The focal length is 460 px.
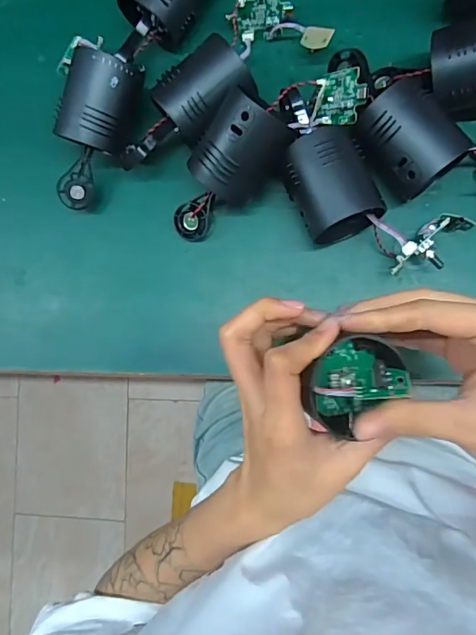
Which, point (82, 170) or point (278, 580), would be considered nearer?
point (278, 580)

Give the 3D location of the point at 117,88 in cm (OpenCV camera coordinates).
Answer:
(-8.9, -16.9, 32.8)

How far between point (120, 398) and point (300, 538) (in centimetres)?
90.6

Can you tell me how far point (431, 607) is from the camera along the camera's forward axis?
0.816ft

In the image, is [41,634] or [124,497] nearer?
[41,634]

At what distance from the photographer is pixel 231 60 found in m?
0.317

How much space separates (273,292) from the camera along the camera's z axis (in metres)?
0.365

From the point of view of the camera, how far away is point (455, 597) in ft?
0.820

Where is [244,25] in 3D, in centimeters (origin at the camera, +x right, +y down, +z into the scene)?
(0.5, -23.5, 35.8)

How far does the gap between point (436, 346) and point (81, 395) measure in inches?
42.16

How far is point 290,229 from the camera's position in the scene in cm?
36.1

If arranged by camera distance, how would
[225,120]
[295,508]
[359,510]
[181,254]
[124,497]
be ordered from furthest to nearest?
[124,497] → [181,254] → [359,510] → [225,120] → [295,508]

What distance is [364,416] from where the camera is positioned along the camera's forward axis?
0.711ft

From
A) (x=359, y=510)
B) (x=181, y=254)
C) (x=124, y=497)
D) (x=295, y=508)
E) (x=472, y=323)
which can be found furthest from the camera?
(x=124, y=497)

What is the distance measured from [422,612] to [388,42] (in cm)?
41.5

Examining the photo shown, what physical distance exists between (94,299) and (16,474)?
1041 mm

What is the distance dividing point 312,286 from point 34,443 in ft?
3.610

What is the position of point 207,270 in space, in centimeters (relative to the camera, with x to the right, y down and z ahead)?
(-2.5, -3.9, 37.3)

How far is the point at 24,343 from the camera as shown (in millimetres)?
388

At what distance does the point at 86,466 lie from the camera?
3.914 ft

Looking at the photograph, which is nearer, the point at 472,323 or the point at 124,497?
the point at 472,323

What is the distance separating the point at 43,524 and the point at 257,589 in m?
1.144

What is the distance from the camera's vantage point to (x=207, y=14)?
0.364 metres
